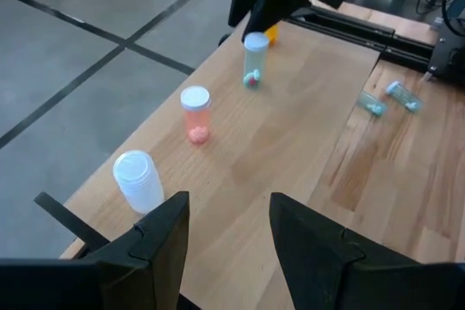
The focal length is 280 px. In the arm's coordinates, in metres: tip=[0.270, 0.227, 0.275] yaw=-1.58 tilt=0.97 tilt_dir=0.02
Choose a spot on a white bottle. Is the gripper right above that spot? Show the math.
White bottle: at (137, 180)
Spot straight below the gripper: (228, 281)
Offset right in the picture ≈ -0.070 m
Offset up in the picture ≈ 0.062 m
Picture right, in the arm's axes = (cos(yaw), sin(yaw)) = (cos(-1.58), sin(-1.58)) = (-0.009, -1.000)
Picture up, in the arm's axes = (-sin(yaw), cos(yaw)) = (1.000, -0.009)
Move = offset right × picture right + offset up × picture up = -0.070 × (-0.009, -1.000) + 0.062 × (1.000, -0.009) = (0.063, 0.069) m
Target = tip + move = (0.270, 0.227) + (0.063, 0.069) = (0.333, 0.296) m
Length of the move = √(0.063² + 0.069²) = 0.093 m
Lined up (within 0.02 m)? 0.093 ≥ 0.02, so no
